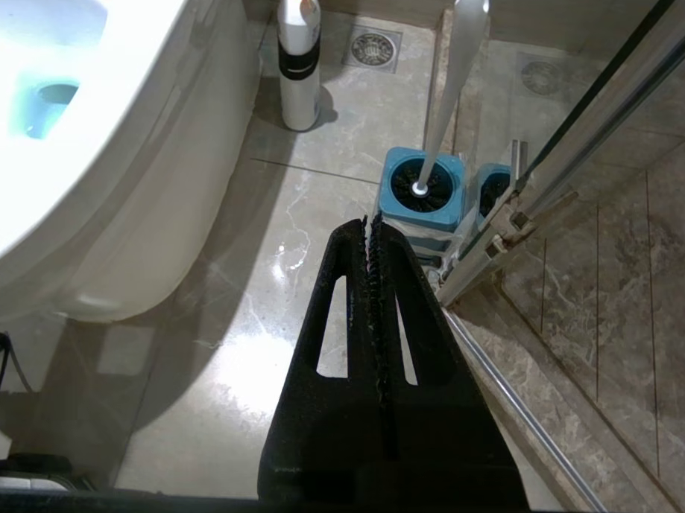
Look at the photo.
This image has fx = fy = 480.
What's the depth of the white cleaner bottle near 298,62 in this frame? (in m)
0.679 m
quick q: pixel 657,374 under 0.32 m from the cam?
No
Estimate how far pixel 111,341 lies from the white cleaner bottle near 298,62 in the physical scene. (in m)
0.481 m
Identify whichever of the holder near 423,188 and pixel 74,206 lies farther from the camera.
The holder near 423,188
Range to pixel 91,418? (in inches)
24.9 in
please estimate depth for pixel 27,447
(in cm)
61.0 cm
